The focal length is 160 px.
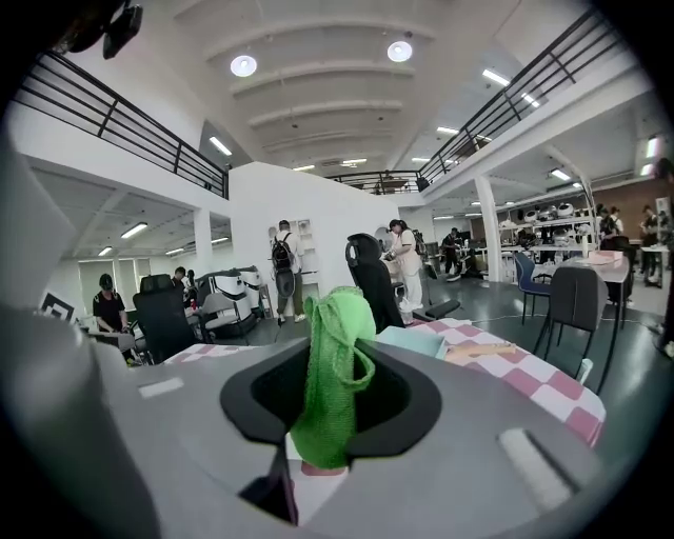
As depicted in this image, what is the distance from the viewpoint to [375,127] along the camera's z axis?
17.415ft

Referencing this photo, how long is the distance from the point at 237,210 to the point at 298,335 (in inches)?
126.18

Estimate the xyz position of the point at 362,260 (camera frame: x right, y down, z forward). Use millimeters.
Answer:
(145, -14, 842)

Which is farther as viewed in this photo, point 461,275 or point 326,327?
point 461,275

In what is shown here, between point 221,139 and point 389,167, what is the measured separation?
764.7 centimetres

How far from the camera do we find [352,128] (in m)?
5.33

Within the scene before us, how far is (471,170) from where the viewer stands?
2634mm

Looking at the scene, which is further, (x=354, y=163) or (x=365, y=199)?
(x=354, y=163)

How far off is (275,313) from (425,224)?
6.43 metres

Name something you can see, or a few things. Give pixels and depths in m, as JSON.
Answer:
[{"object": "green cloth", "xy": [332, 359], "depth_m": 0.079}]

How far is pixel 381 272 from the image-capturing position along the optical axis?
725 millimetres

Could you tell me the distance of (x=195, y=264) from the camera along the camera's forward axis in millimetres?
5110

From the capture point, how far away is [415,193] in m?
4.95

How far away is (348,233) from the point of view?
11.197 feet

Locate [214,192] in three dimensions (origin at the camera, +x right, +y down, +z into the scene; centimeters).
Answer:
(-314.8, -184.2, 329.7)

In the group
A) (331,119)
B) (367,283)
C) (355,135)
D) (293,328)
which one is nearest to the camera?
(367,283)

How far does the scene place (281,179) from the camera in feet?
10.81

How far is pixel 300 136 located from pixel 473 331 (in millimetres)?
7611
